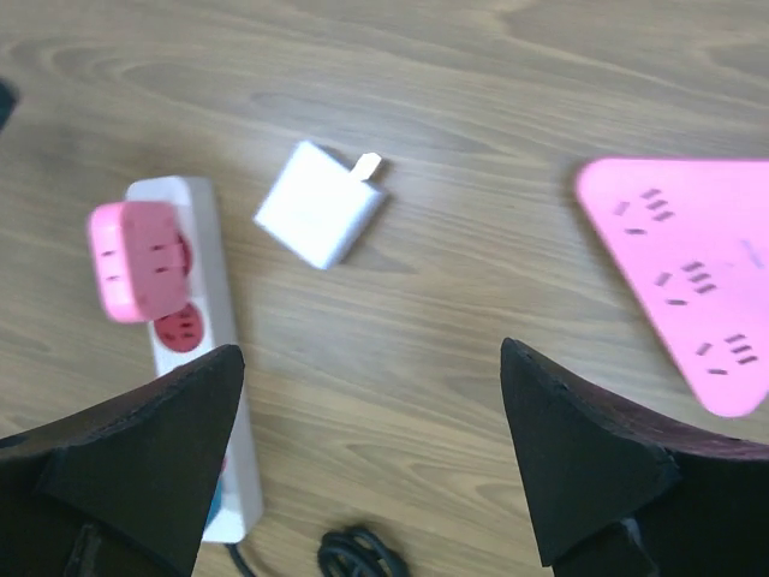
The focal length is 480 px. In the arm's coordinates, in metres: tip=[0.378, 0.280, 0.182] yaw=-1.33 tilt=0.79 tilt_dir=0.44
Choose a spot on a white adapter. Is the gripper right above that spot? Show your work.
White adapter: pixel (319, 207)
Spot straight below the gripper: (427, 298)
Gap right in the image: about -0.056 m
Gap up in the image: about 0.056 m
Image right, in the arm's axes = (cos(yaw), sin(yaw)) = (cos(-1.33), sin(-1.33)) = (0.238, -0.971)
Image up, in the arm's axes = (-sin(yaw), cos(yaw)) = (0.971, 0.238)
Move = gap right * image right + gap up * image up = -0.056 * (0.238, -0.971) + 0.056 * (0.971, 0.238) = (0.041, 0.068) m
Target = tip + move = (0.378, 0.280) + (0.041, 0.068) = (0.419, 0.348) m
Distance to move = sqrt(0.041^2 + 0.068^2) = 0.079 m
Lined up (within 0.02 m)? 0.079 >= 0.02, so no
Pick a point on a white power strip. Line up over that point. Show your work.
White power strip: pixel (233, 517)
Spot straight below the gripper: (427, 298)
Gap right in the image: about -0.130 m
Gap up in the image: about -0.147 m
Image right, in the arm's axes = (cos(yaw), sin(yaw)) = (cos(-1.33), sin(-1.33)) = (0.238, -0.971)
Image up, in the arm's axes = (-sin(yaw), cos(yaw)) = (0.971, 0.238)
Move = gap right * image right + gap up * image up = -0.130 * (0.238, -0.971) + (-0.147) * (0.971, 0.238) = (-0.174, 0.091) m
Target = tip + move = (0.378, 0.280) + (-0.174, 0.091) = (0.204, 0.371) m
Distance to move = sqrt((-0.174)^2 + 0.091^2) = 0.196 m
Lined up already (within 0.02 m)? 0.196 >= 0.02, so no
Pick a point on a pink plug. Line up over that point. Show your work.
Pink plug: pixel (137, 245)
Spot straight below the gripper: (427, 298)
Gap right in the image: about -0.142 m
Gap up in the image: about 0.036 m
Image right, in the arm's axes = (cos(yaw), sin(yaw)) = (cos(-1.33), sin(-1.33)) = (0.238, -0.971)
Image up, in the arm's axes = (-sin(yaw), cos(yaw)) = (0.971, 0.238)
Move = gap right * image right + gap up * image up = -0.142 * (0.238, -0.971) + 0.036 * (0.971, 0.238) = (0.001, 0.146) m
Target = tip + move = (0.378, 0.280) + (0.001, 0.146) = (0.379, 0.426) m
Distance to move = sqrt(0.001^2 + 0.146^2) = 0.146 m
Lined up already (within 0.02 m)? 0.146 >= 0.02, so no
